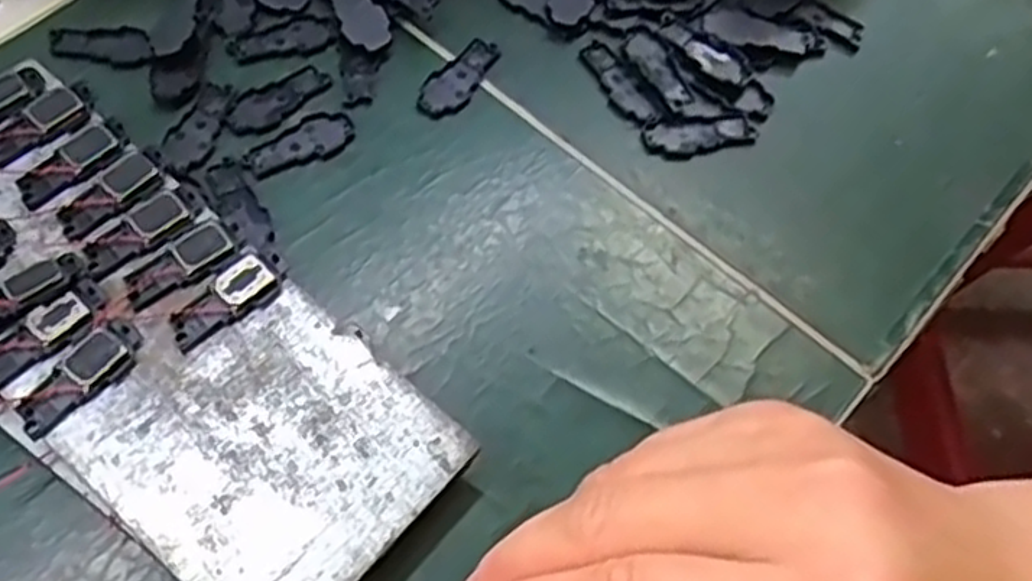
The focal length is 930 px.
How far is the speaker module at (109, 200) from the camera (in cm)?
28.4
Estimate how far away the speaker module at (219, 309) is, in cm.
26.9
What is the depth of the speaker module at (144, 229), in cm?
27.8
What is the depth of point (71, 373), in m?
0.254
